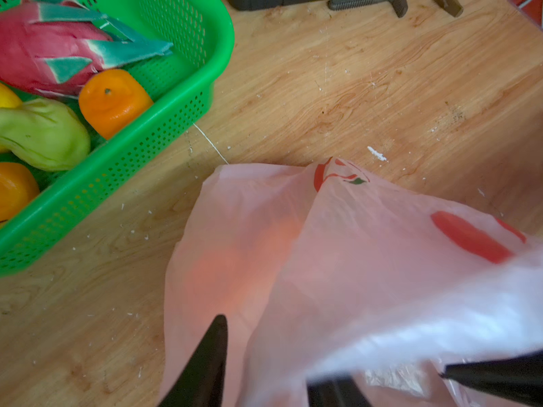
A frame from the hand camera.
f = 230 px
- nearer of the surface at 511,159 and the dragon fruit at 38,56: The dragon fruit at 38,56
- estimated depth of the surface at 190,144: 288mm
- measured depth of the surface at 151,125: 191mm
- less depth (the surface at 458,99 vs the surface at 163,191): The surface at 163,191
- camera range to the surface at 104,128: 233mm
